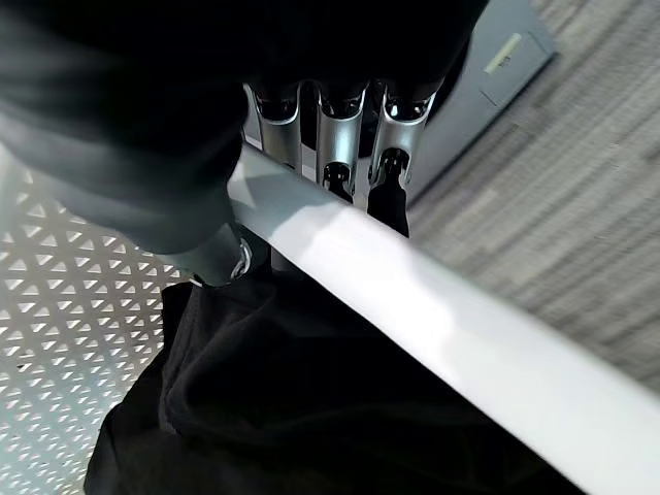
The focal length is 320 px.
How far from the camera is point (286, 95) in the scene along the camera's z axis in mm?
96

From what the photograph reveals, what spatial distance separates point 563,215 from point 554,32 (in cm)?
38.5

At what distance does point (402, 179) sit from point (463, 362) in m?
0.080

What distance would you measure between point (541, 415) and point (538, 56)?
3.002ft

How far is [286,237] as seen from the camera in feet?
0.292

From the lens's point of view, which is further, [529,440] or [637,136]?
[637,136]

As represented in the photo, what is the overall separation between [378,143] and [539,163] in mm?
845

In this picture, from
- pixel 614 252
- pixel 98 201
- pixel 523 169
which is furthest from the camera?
pixel 523 169

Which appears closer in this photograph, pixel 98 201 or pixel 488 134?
pixel 98 201

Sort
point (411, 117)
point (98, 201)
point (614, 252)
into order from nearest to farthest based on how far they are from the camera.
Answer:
1. point (98, 201)
2. point (411, 117)
3. point (614, 252)

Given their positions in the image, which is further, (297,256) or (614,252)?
(614,252)

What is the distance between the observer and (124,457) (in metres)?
0.150

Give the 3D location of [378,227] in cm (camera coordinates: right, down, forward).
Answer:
(1.7, -0.9, 8.4)

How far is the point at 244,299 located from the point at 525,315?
87 mm

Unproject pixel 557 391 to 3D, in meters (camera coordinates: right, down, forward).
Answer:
(0.047, 0.025, 0.062)

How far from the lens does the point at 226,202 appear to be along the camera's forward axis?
76 mm

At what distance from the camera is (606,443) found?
0.191ft

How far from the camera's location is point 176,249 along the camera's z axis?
0.073 metres

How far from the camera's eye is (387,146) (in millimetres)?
118

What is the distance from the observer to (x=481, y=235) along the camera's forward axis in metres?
0.851

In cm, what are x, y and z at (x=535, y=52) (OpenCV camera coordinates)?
(48.1, -45.2, 69.6)

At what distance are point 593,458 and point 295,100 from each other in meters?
0.115

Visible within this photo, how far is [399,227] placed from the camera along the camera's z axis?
0.125 meters
